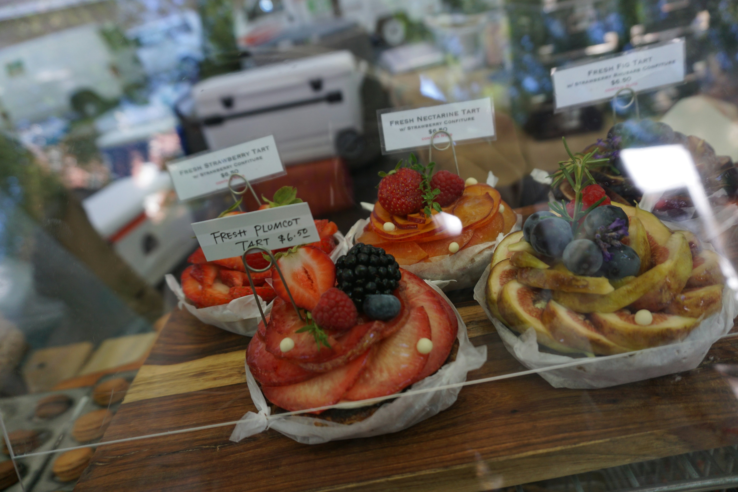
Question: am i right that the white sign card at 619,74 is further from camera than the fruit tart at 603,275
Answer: yep

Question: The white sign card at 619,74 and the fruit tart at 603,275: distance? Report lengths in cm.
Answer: about 17.3 centimetres

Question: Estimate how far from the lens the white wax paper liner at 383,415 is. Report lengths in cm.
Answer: about 21.5 centimetres

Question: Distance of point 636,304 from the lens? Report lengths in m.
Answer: about 0.216 metres

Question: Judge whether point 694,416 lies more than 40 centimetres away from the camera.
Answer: nope

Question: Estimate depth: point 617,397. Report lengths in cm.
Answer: about 22.2 centimetres

